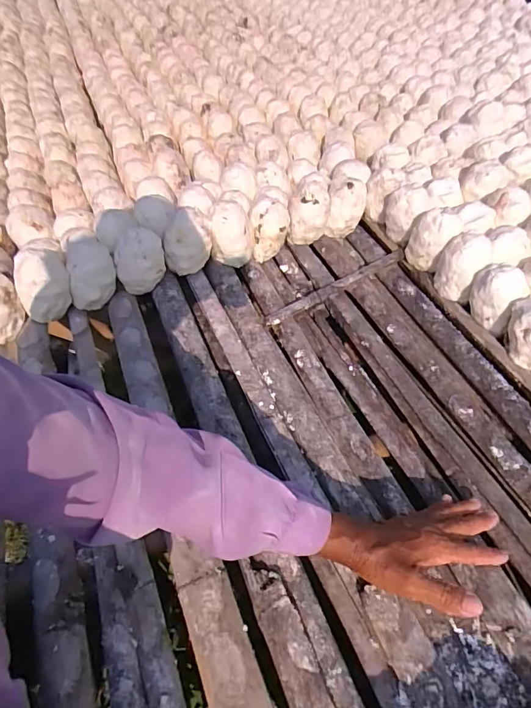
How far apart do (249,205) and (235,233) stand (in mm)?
84

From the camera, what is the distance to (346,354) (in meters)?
0.70

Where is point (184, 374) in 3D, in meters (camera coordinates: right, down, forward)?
(-0.117, 0.029, 0.627)

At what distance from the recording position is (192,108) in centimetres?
104.6

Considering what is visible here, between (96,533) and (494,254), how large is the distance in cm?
67.3

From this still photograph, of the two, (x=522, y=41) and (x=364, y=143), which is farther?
(x=522, y=41)

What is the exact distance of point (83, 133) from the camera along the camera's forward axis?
911mm

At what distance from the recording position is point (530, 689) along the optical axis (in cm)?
39.7

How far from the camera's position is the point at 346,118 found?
3.214 ft

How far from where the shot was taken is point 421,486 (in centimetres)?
54.5

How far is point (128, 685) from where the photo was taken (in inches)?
16.01

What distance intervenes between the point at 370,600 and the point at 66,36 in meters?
1.58

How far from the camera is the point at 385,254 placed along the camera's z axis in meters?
0.81

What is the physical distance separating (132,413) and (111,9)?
1.71 meters

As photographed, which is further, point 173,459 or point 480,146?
point 480,146

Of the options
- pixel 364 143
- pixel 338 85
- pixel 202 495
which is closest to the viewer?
pixel 202 495

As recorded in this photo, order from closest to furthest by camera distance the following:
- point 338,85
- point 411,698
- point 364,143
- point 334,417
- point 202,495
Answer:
point 202,495 → point 411,698 → point 334,417 → point 364,143 → point 338,85

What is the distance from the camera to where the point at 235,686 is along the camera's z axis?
0.40 meters

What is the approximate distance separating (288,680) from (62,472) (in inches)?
11.52

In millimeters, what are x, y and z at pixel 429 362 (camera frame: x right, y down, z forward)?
(243, 12, 650)

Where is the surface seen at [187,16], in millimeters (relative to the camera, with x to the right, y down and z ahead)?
(-245, -1060, 1378)

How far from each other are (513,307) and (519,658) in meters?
0.43

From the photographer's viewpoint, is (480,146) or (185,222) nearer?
(185,222)
